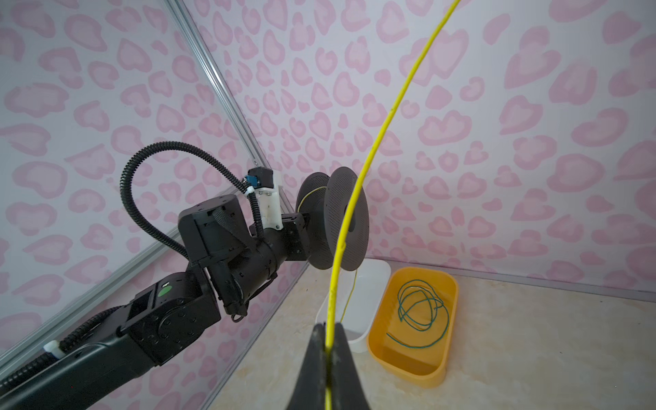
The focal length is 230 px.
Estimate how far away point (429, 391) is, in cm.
44.8
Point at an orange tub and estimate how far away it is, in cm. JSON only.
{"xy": [418, 365], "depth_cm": 48.7}
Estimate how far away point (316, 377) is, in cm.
6.6
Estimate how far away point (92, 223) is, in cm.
52.6
